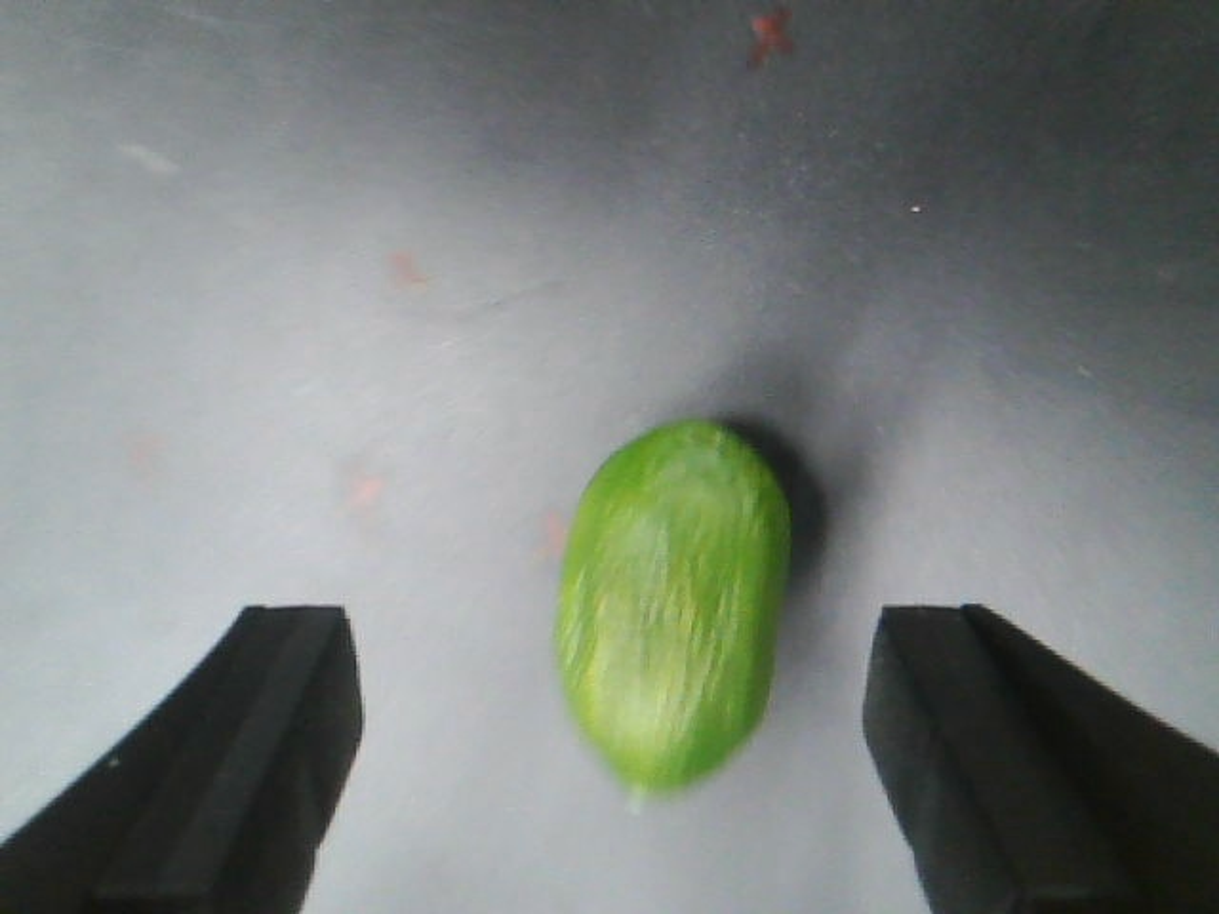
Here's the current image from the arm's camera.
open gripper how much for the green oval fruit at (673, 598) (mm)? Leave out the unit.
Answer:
49
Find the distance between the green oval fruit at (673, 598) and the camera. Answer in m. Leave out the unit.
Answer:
0.197
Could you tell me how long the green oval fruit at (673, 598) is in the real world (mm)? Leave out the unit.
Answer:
84
